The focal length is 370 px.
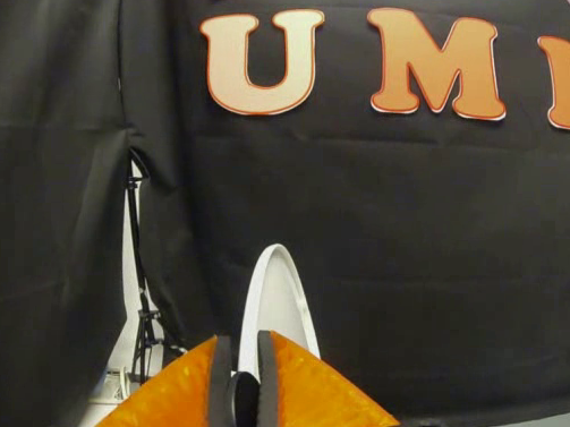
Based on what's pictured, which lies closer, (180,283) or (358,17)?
(358,17)

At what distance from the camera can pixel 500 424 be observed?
1.035 metres

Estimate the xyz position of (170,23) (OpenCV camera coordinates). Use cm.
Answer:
(-34.5, -68.2, 97.9)

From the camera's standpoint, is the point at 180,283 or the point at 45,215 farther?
the point at 180,283

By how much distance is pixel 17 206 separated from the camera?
2.020 feet

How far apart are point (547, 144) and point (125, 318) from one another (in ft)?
4.564

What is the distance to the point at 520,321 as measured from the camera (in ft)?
3.140

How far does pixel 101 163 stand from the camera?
91.0cm

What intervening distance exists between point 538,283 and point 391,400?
2.089 ft

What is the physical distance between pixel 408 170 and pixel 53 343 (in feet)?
3.278

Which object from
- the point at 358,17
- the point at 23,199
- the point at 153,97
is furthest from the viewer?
the point at 153,97

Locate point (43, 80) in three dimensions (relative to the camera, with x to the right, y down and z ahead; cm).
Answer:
(-54.7, -34.5, 66.8)

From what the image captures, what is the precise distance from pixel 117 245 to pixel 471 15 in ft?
4.242

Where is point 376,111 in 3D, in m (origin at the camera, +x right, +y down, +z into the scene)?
(0.242, -0.296, 0.907)

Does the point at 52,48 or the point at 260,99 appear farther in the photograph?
the point at 260,99

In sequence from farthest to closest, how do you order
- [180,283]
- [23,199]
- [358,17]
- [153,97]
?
[180,283], [153,97], [358,17], [23,199]

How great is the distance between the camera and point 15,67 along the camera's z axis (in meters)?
0.573

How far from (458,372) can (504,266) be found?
42.3 cm

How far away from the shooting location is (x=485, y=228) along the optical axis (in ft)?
3.037

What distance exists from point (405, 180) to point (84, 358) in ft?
3.249

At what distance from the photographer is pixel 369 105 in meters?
0.908

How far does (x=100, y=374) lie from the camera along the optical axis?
0.858 metres

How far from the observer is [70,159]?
2.590 feet
